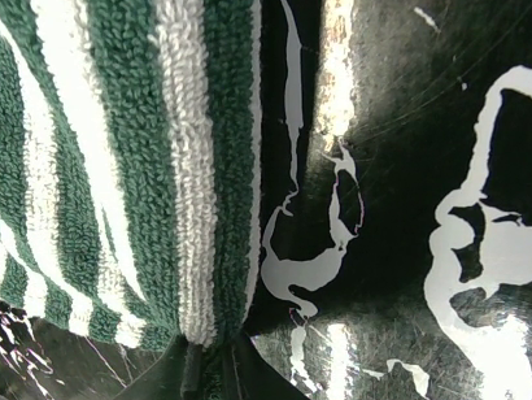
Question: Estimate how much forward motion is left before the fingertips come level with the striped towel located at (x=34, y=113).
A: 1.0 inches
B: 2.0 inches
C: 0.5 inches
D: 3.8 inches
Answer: A

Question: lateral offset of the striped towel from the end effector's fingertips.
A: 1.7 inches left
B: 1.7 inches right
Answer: A

